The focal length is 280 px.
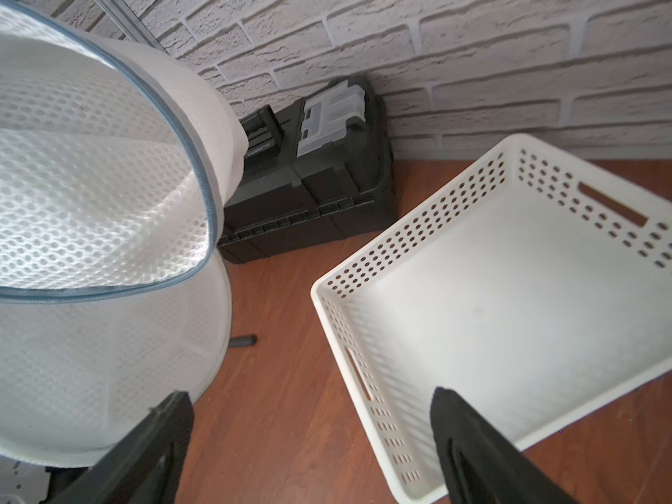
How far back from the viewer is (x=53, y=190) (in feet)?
0.344

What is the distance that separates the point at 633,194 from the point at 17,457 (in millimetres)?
483

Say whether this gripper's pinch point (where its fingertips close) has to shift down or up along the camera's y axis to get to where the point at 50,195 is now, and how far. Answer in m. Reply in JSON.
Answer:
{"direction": "up", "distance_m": 0.071}

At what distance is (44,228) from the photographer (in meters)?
0.106

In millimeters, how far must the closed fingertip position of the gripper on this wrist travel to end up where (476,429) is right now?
48

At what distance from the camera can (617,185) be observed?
0.992 feet

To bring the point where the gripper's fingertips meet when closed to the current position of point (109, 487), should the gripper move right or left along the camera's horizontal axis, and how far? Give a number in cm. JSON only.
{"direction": "left", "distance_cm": 4.1}

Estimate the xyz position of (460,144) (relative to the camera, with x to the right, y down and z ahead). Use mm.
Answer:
(221, -182, 528)

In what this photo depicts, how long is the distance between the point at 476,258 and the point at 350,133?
0.767 feet

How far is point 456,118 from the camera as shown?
0.490m

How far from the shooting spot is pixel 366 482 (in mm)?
346

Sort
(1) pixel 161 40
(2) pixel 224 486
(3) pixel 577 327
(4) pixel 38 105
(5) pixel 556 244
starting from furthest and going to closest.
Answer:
(1) pixel 161 40 > (2) pixel 224 486 > (5) pixel 556 244 > (3) pixel 577 327 > (4) pixel 38 105

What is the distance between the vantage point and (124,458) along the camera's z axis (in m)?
0.064

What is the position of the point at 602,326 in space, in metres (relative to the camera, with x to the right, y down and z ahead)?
(0.273, 0.071, 0.317)

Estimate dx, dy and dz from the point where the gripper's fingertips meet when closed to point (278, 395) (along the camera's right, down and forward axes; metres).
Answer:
(-0.087, 0.164, 0.354)

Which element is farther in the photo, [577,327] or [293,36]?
[293,36]

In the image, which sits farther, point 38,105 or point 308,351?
point 308,351

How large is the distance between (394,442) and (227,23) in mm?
691

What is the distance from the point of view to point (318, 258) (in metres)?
0.538

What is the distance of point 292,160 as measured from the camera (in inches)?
16.39

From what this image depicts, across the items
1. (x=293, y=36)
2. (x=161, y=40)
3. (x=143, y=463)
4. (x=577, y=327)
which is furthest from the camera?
(x=161, y=40)

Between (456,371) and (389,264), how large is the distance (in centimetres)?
15.9

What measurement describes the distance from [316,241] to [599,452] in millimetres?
423

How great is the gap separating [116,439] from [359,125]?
1.255ft

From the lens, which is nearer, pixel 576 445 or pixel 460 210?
pixel 576 445

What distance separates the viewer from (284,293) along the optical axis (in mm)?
538

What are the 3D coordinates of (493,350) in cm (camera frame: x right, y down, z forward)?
(18.2, 10.7, 34.9)
